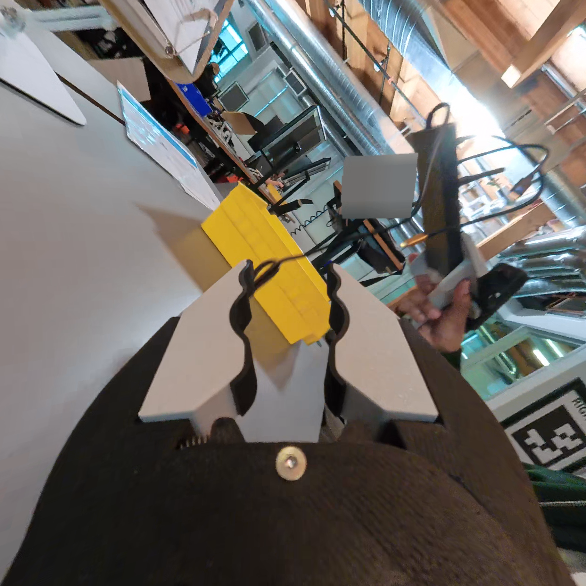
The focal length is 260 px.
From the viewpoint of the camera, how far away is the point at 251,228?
42.9 cm

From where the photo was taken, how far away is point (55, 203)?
0.670 feet

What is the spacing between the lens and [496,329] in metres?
4.51

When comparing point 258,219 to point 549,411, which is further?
point 549,411

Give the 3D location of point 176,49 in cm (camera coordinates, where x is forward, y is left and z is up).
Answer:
(28.7, 13.4, 27.7)

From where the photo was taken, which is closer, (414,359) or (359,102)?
(414,359)

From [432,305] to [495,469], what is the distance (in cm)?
34.0

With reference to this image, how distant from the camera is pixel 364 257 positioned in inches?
105.85

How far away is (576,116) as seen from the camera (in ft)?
7.48

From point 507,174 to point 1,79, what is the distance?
3.21 metres

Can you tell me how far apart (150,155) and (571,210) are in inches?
121.60

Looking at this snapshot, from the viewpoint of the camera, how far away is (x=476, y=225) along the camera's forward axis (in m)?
3.71

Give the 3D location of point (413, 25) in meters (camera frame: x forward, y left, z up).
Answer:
(2.181, -1.039, 2.326)

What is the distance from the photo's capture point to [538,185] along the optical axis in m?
2.16

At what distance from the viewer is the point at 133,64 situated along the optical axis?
198.0 centimetres

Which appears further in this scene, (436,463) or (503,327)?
(503,327)

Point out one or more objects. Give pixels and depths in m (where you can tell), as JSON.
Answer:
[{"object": "grey table", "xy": [71, 246], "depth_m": 0.192}, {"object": "thin black cable", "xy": [272, 265]}, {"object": "hub", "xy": [437, 200], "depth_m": 0.289}]

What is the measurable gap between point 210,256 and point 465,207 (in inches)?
178.49
